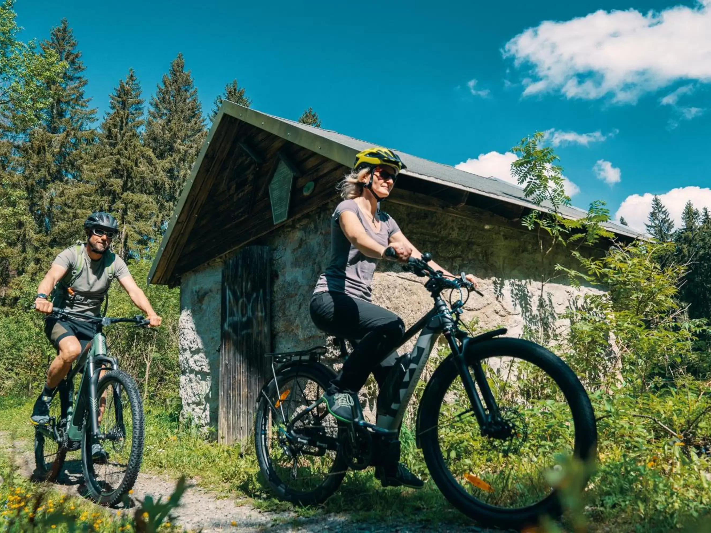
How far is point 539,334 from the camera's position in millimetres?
5703

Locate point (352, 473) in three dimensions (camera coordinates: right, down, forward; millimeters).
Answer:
(-19, 1418, 3628)

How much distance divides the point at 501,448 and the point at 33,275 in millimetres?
25150

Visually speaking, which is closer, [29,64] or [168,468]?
[168,468]

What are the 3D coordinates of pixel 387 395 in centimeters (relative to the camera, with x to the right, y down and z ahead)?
(17, 68, 278)

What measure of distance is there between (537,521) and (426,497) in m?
0.94

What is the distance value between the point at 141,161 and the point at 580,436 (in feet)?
89.2

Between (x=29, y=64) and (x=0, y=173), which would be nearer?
(x=29, y=64)

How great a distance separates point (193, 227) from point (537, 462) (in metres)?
6.59

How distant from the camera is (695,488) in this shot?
2480mm

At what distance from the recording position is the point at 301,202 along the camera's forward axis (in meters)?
5.72

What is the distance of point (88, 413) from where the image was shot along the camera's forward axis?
12.2 feet

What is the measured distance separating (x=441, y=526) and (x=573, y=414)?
0.89 meters

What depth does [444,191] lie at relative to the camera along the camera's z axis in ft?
16.1

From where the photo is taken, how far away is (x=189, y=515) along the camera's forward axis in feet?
11.3

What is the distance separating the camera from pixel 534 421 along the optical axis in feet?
9.92

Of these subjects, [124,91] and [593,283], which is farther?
[124,91]

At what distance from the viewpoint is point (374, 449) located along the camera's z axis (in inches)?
107

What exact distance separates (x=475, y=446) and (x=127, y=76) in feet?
104

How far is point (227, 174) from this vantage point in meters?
7.50

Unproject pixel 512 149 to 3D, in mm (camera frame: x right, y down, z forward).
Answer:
(1805, -1341, 6041)

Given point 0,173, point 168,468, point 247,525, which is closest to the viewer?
point 247,525

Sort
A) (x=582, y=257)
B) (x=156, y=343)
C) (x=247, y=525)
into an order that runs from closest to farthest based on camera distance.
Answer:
(x=247, y=525), (x=582, y=257), (x=156, y=343)
